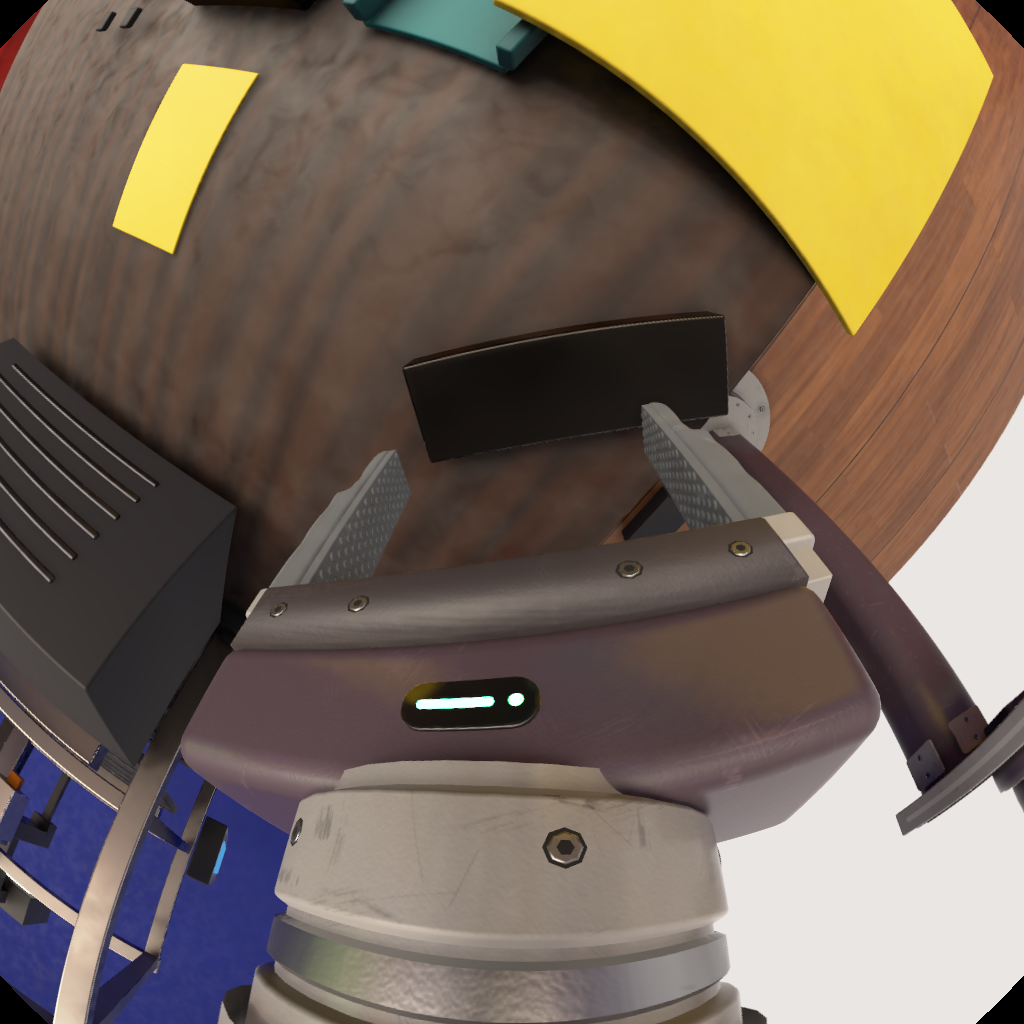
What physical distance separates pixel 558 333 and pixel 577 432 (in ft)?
0.185

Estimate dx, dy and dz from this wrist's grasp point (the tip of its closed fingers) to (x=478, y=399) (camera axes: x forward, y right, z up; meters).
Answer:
(0.036, -0.022, 0.033)

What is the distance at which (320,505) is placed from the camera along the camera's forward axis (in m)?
0.288

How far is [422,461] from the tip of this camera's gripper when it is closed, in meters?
0.105

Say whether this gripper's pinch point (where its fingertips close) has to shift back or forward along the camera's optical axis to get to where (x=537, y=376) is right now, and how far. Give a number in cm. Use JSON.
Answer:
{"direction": "forward", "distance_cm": 2.9}

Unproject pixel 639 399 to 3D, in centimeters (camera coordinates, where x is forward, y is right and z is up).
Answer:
(21.6, 7.0, 6.2)

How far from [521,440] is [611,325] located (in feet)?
0.265

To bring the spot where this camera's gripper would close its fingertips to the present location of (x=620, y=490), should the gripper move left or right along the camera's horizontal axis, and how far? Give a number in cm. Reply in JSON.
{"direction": "right", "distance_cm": 6.9}

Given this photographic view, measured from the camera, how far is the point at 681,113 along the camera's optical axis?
0.126 m

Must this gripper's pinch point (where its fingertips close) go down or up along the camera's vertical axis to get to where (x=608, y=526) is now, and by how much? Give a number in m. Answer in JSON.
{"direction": "down", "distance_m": 0.038}

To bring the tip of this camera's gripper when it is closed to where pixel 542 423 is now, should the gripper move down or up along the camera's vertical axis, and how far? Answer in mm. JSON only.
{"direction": "up", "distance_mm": 21}

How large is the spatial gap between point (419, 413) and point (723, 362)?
17.4 cm

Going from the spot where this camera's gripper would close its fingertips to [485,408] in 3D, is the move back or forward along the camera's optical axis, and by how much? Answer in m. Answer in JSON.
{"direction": "forward", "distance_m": 0.039}

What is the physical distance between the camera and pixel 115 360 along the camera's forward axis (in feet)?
0.721

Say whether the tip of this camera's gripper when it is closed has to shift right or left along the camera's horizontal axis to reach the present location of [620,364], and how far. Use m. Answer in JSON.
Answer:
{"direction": "right", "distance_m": 0.054}

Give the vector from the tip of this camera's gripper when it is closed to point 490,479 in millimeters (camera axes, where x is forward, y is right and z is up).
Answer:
(89, -18, -6)

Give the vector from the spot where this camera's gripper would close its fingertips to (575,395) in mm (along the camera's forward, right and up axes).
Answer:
(33, 31, 35)

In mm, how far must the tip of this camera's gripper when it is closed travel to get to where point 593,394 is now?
63

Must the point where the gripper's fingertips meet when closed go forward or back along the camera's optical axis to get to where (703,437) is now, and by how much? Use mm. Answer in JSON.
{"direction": "back", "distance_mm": 53}

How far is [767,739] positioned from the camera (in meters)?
0.036
